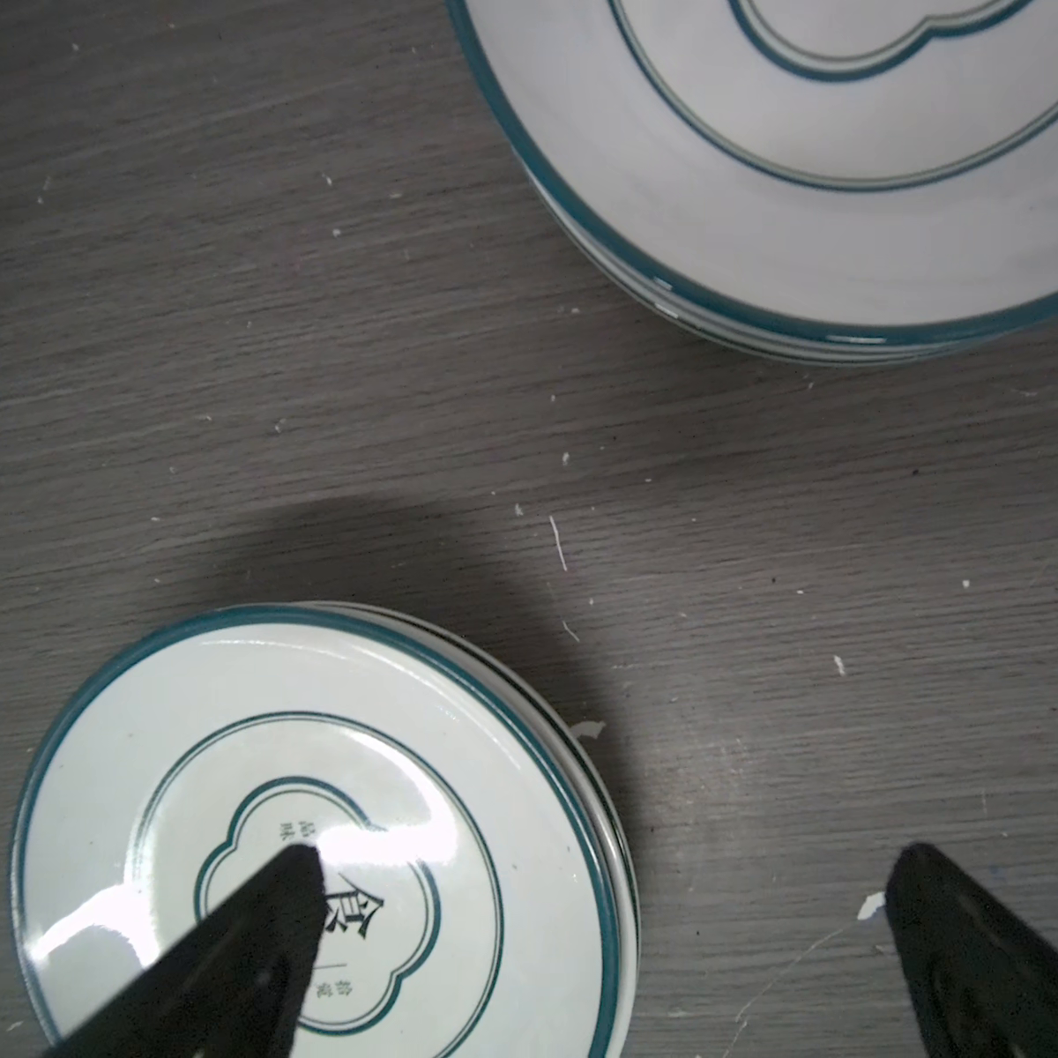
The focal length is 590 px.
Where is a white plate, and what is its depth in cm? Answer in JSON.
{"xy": [275, 725], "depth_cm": 16.0}
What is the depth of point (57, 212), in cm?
18.9
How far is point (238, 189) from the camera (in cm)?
18.3
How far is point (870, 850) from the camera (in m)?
0.183
